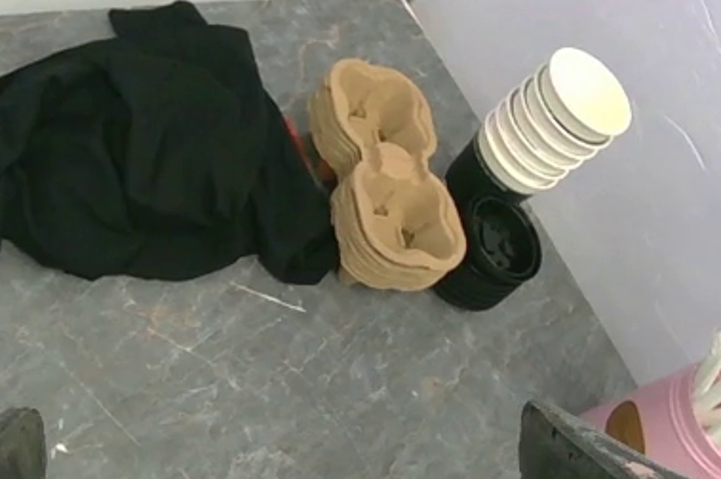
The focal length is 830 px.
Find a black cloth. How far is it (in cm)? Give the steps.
Location: (116, 160)
Opposite edges: (94, 43), (111, 274)
Apparent span = √((111 - 94)² + (274 - 43)²) = 232 px
True span ≈ 18.6 cm
Depth = focal length · true span / apparent span = 830 · 18.6 / 232 = 66.5 cm
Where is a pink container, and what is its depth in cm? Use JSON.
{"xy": [647, 421], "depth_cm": 68.4}
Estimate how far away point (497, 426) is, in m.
0.752
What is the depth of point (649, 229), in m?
0.861
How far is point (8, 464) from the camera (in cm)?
12.8
